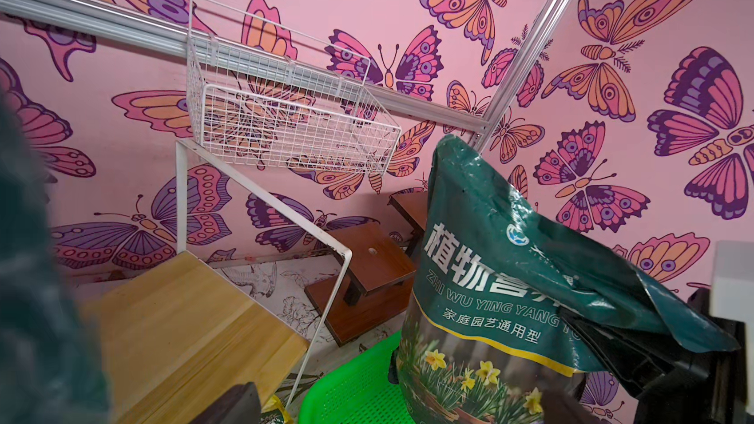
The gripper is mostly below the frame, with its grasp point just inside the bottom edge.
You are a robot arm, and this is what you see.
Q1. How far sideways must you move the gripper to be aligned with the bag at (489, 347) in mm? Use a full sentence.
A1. For the fingers to line up with the bag at (489, 347), the hand should shift 77mm right.

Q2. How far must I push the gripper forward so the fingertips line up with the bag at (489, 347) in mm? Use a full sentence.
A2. The fingertips would draw level with the bag at (489, 347) after a forward move of 127mm.

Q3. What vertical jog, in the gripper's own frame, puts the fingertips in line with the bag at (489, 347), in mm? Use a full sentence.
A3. The TCP, moving up or down in the gripper frame to center on the bag at (489, 347), needs to go 110mm down.

